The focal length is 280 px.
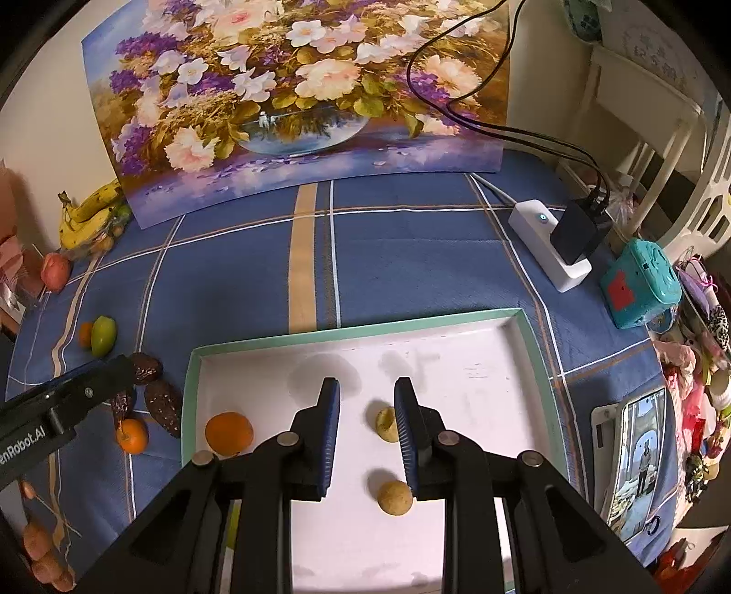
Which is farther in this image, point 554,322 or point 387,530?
point 554,322

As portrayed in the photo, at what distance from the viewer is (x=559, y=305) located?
240 mm

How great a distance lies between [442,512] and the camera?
165 mm

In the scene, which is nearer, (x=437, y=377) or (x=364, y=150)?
(x=437, y=377)

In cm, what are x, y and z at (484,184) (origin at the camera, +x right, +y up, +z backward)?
(16.7, 18.0, -33.7)

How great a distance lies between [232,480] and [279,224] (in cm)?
29.4

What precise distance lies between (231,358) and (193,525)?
0.199 metres

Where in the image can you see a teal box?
(640, 288)

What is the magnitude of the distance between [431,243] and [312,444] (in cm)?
25.0

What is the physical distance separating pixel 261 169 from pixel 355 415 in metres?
0.320

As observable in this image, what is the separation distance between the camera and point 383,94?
0.261 m

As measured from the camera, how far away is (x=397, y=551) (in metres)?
0.152

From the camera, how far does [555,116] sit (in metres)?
0.315

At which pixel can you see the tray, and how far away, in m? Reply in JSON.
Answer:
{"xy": [357, 331], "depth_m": 0.216}

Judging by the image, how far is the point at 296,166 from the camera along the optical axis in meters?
0.326

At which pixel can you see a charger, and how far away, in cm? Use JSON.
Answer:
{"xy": [553, 256], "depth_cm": 24.4}

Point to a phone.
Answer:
[635,457]

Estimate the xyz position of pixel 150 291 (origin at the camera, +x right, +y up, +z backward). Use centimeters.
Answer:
(-26.7, 2.8, -27.6)

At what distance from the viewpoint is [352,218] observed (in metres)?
0.304

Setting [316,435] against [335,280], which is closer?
[316,435]

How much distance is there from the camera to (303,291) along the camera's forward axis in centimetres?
25.8
